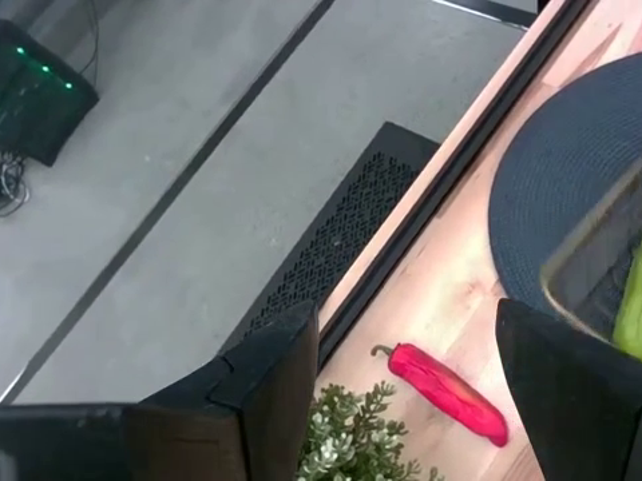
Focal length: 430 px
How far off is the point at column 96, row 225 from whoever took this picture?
2.071 meters.
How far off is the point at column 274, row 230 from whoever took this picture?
1.620 meters.
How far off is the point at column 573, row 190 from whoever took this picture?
0.415 meters.
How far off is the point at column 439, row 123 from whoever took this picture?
1.490 meters.
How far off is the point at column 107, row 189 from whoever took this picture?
2.130 meters.
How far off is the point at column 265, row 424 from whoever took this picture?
0.070 meters.
